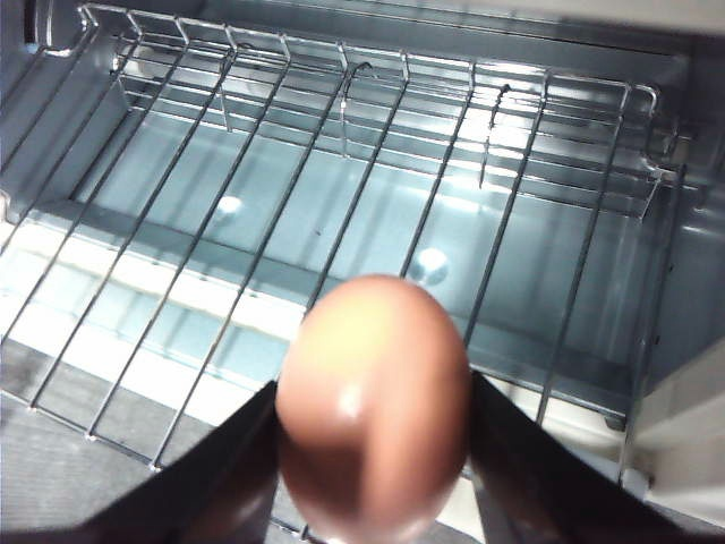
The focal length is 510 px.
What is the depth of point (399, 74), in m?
0.23
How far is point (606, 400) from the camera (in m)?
0.16
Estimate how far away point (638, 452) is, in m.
0.15
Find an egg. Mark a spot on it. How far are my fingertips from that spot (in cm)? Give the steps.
Where the fingertips would meet: at (375, 393), depth ≈ 12.3 cm
Egg: at (374, 391), depth ≈ 9.1 cm
Ahead = object depth − fingertip depth = 9.1 − 12.3 = -3.2 cm
Right of the fingertips ≈ 0.0 cm
Down from the fingertips ≈ -0.8 cm
Straight-line distance = √(ahead² + right² + down²) = √((-3.2)² + 0.0² + (-0.8)²) = 3.3 cm
